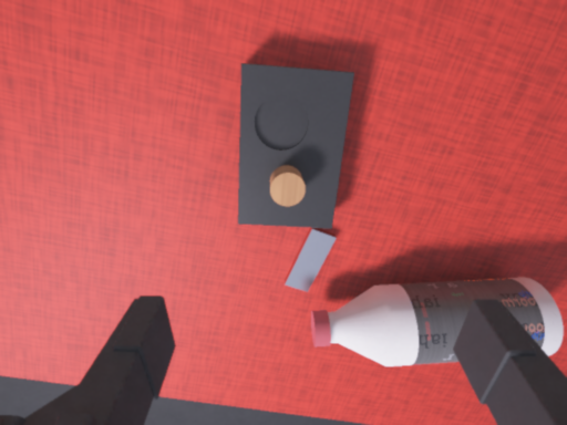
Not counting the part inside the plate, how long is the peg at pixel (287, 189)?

roughly 2.0 cm

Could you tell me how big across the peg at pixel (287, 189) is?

roughly 2.4 cm

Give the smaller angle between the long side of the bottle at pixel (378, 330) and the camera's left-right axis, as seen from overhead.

roughly 2 degrees

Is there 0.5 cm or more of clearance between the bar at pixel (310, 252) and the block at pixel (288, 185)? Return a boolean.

true

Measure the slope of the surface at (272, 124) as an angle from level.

roughly 0 degrees

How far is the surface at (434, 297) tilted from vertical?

roughly 13 degrees

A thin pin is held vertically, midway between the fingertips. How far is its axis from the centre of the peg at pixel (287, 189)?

roughly 0.2 cm

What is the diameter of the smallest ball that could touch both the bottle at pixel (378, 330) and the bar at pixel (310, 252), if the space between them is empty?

roughly 1.7 cm

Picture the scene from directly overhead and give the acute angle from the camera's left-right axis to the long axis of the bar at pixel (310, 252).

roughly 67 degrees

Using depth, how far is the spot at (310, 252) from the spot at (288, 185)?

roughly 8.7 cm

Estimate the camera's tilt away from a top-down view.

roughly 23 degrees

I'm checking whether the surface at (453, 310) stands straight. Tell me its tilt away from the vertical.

roughly 35 degrees

